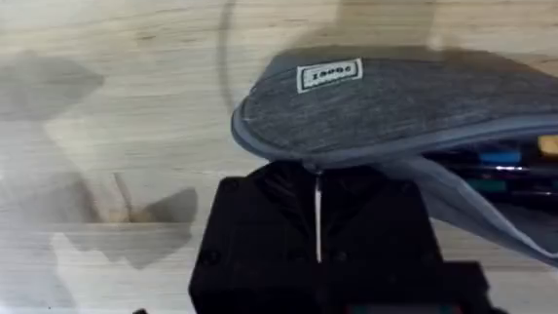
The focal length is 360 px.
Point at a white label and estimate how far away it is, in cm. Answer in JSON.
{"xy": [327, 76], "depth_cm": 21.2}
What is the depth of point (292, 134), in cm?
19.5
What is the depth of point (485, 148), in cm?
21.3
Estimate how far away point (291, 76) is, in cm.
21.9
